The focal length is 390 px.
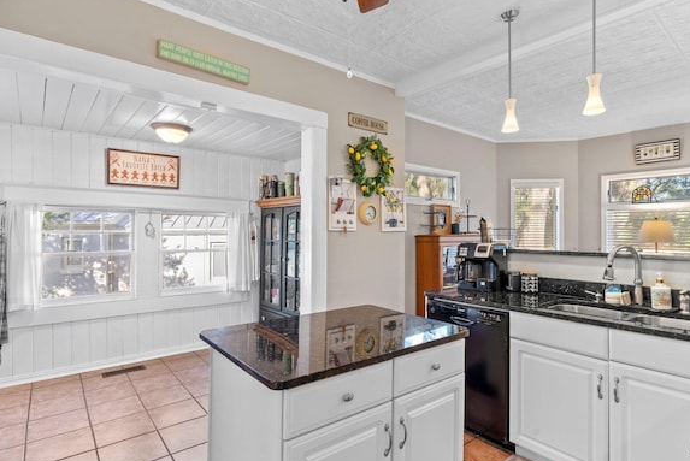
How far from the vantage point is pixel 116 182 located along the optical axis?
4.12 metres

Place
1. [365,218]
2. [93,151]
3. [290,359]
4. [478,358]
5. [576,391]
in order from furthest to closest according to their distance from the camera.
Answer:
1. [93,151]
2. [365,218]
3. [478,358]
4. [576,391]
5. [290,359]

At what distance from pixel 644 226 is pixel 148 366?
5515 millimetres

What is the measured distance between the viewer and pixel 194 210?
4.66 m

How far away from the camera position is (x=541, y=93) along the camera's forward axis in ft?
11.7

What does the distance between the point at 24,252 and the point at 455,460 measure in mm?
4111

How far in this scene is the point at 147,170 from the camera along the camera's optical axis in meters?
4.33

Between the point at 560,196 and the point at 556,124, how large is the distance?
1.11 metres

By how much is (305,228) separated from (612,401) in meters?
2.07

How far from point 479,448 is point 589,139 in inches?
174

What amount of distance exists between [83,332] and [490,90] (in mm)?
4703

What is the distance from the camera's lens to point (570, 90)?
352 centimetres

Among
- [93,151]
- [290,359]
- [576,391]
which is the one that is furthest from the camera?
[93,151]

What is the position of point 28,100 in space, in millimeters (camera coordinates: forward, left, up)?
(3018, 2450, 1006)

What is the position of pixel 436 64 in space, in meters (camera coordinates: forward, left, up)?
(2.96, -0.70, 1.27)

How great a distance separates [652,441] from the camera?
5.89 feet

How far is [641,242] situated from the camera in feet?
14.5

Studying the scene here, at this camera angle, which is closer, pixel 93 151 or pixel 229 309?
pixel 93 151

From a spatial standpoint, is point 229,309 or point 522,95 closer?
point 522,95

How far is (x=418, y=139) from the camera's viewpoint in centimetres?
435

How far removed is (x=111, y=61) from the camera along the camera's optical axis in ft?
6.62

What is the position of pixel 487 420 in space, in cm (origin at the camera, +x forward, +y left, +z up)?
(248, -91, -122)

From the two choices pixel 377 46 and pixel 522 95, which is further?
pixel 522 95
